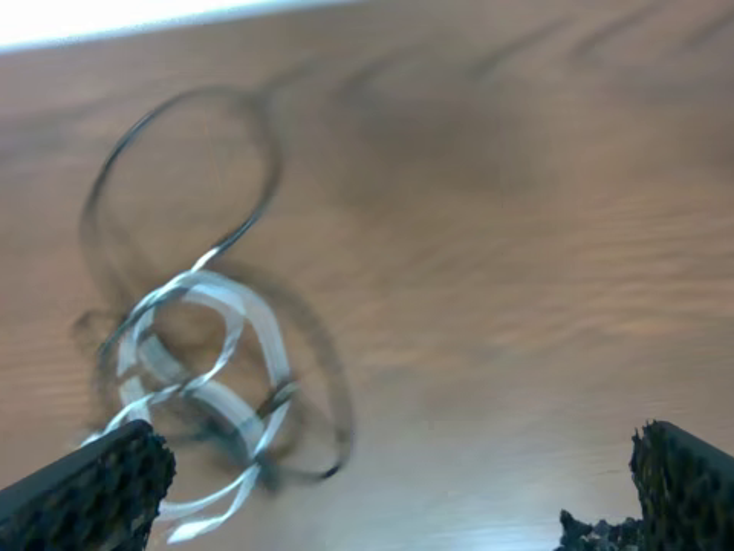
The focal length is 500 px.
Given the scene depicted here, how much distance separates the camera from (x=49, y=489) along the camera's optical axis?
70 millimetres

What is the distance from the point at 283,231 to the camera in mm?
426

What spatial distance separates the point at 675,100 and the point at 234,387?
444 millimetres

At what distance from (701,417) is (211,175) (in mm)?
444

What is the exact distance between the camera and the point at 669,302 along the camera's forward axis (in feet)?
1.240

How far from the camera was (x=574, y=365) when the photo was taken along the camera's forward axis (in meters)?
0.377

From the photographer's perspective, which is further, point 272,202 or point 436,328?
point 272,202

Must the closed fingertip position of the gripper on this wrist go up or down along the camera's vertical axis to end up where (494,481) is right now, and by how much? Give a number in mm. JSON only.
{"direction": "down", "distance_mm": 121}

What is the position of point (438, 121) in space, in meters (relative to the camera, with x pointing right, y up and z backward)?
(0.063, 0.134, -0.430)

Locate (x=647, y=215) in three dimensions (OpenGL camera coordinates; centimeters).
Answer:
(23.2, 5.0, -39.3)

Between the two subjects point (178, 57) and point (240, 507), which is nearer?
point (240, 507)

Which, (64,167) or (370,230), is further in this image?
(64,167)

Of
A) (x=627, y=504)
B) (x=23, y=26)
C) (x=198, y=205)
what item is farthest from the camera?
(x=23, y=26)

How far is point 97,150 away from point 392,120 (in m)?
0.267

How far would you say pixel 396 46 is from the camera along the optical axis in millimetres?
449

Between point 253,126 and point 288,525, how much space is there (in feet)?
1.089

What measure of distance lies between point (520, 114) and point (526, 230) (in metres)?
0.105

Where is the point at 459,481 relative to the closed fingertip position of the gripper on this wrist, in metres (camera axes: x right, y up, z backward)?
(0.064, -0.122, -0.275)

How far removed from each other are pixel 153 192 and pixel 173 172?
0.96 inches

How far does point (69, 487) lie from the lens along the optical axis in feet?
0.240

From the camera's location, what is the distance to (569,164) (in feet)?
1.342

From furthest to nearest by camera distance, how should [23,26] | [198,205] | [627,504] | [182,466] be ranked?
[23,26] > [198,205] > [182,466] > [627,504]

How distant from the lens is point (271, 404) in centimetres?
39.8

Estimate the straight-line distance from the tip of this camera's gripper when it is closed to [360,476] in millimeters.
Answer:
309

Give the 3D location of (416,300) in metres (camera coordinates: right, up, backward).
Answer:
(0.041, -0.020, -0.401)

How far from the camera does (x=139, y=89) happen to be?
469 mm

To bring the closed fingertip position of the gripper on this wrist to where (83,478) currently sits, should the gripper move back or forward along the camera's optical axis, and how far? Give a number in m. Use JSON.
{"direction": "back", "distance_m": 0.020}
